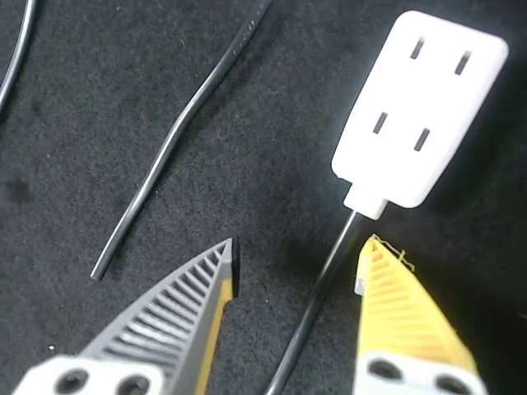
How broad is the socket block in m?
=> 0.030 meters
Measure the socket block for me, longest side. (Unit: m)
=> 0.058 meters
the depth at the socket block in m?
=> 0.103 meters
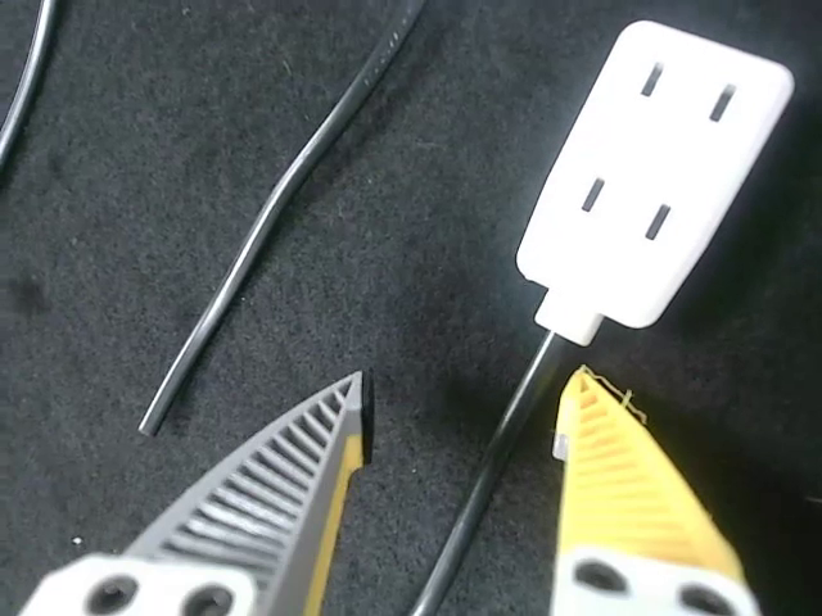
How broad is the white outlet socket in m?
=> 0.030 meters
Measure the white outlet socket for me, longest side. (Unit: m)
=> 0.048 meters
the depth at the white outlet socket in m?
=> 0.103 meters
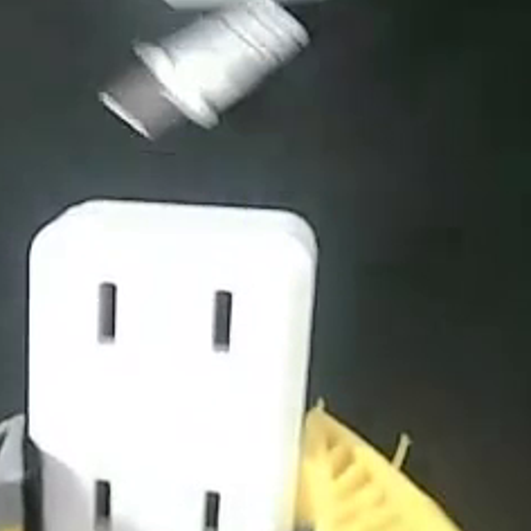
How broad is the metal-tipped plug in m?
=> 0.027 meters
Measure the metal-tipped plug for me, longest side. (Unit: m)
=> 0.052 meters
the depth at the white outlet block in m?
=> 0.122 meters
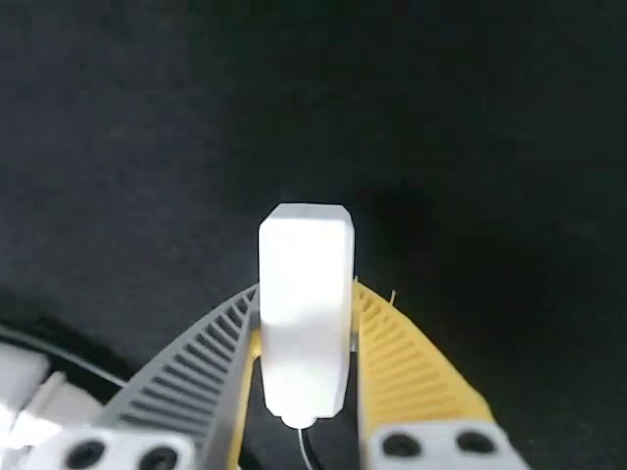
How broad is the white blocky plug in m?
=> 0.022 meters
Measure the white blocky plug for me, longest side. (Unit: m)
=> 0.057 meters
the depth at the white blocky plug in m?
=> 0.103 meters
